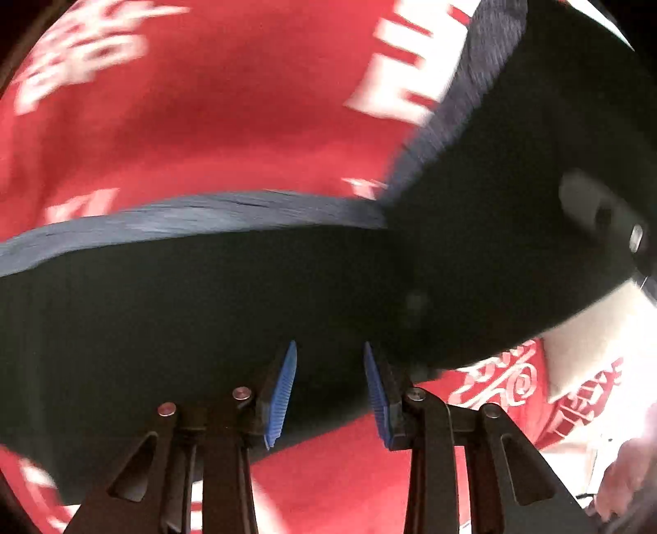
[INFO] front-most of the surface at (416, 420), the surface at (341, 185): surface at (416, 420)
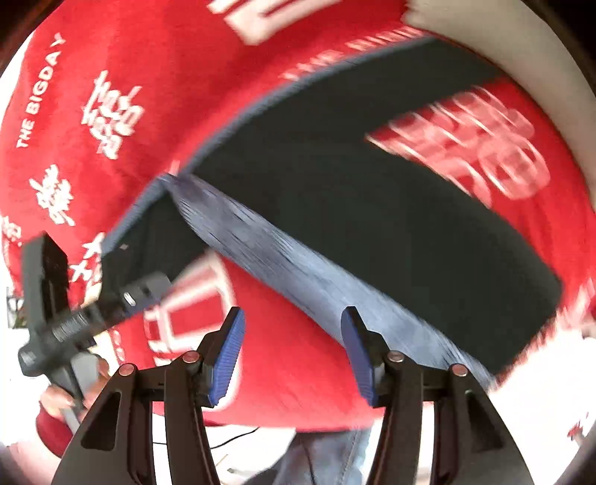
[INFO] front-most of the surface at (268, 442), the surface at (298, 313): surface at (298, 313)
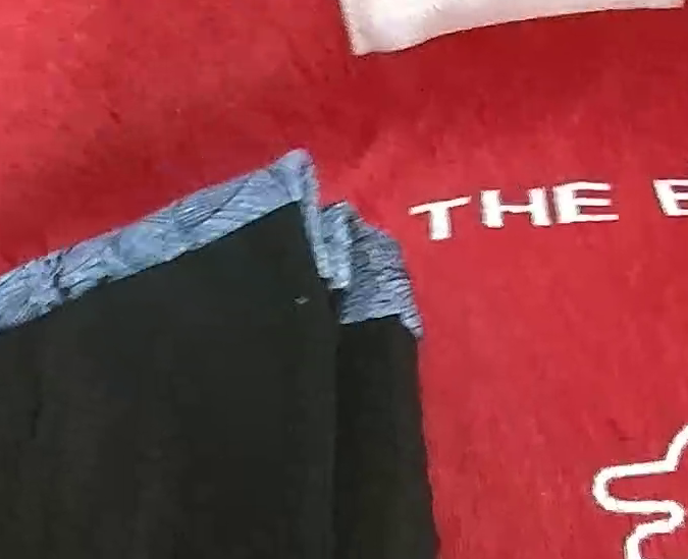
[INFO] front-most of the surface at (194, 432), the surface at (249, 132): surface at (194, 432)
